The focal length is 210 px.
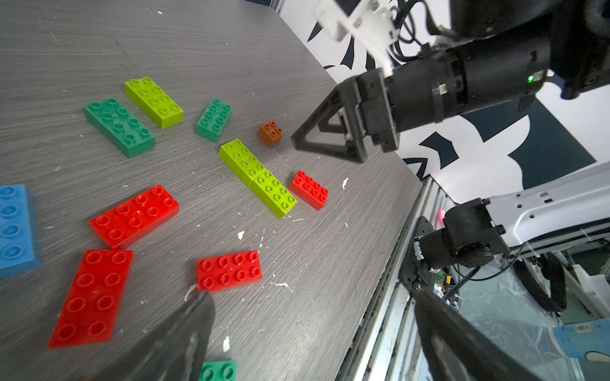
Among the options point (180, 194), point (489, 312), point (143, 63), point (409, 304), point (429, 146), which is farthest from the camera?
point (429, 146)

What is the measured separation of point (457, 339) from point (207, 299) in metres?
0.095

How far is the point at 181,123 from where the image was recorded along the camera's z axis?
30.5cm

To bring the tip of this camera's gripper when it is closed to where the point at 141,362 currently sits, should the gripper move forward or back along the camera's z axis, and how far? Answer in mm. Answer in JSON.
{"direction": "back", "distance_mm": 37}

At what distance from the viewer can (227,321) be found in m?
0.217

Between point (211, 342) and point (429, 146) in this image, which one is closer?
point (211, 342)

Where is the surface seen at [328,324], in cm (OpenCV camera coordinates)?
(2.4, 17.0, 27.3)

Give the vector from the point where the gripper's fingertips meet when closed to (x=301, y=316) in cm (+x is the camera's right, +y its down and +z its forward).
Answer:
(-1.2, 10.1, 16.4)

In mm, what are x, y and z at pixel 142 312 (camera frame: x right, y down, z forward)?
(-149, 107, 188)

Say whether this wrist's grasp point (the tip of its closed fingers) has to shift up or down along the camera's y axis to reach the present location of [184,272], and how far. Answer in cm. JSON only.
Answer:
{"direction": "down", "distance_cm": 3.6}

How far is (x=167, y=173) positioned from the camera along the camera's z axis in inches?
10.21

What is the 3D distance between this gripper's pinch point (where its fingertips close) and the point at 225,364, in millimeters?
150

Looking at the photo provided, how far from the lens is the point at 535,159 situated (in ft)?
1.804

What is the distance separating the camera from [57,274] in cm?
17.3

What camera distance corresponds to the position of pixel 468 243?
352mm

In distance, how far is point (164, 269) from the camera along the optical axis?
212 millimetres

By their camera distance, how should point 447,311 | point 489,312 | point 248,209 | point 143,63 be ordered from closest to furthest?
1. point 447,311
2. point 248,209
3. point 143,63
4. point 489,312

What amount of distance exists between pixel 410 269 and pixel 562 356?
1.879 feet

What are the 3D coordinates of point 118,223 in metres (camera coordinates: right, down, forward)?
(-0.177, 0.035, 0.197)

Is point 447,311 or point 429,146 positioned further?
point 429,146

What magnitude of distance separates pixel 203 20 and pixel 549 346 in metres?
1.119

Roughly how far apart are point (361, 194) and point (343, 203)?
66mm

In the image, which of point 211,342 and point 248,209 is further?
point 248,209

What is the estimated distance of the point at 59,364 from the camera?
0.153m

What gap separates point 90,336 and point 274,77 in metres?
0.487

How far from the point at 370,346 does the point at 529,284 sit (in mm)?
710

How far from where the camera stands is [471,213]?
354 mm
